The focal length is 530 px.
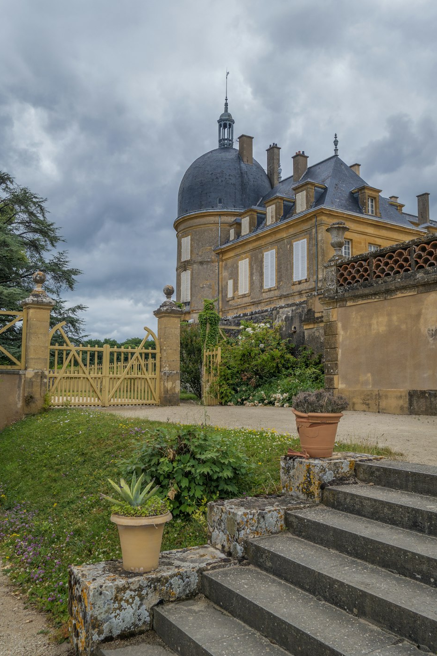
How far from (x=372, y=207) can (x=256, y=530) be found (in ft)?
79.6

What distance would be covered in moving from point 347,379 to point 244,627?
893cm

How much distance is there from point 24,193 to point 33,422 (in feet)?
49.7

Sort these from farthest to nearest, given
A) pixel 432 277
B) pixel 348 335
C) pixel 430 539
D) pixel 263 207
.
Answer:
1. pixel 263 207
2. pixel 348 335
3. pixel 432 277
4. pixel 430 539

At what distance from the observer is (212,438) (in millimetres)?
4996

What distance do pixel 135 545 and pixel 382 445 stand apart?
3.44m

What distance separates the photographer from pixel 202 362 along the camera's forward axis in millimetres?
16555

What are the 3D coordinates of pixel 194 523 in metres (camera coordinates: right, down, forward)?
(-0.20, 1.66, 4.44)

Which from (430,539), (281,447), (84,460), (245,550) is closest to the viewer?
(430,539)

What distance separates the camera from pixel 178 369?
1400cm

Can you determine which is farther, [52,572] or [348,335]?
[348,335]

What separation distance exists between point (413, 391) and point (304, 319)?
6.71 meters

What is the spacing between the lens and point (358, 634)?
2.52 m

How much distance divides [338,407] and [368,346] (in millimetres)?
6859

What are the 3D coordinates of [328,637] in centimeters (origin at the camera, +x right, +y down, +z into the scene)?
(53, 148, 251)

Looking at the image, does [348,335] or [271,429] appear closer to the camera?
[271,429]

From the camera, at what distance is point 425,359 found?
9.76 m

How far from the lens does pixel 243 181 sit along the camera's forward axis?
3326 centimetres

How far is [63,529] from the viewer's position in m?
5.36

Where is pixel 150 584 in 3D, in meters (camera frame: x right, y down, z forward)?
(-0.43, 1.60, 3.27)

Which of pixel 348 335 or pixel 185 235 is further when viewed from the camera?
pixel 185 235

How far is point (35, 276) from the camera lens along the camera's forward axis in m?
12.8

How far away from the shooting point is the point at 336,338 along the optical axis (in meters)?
11.7
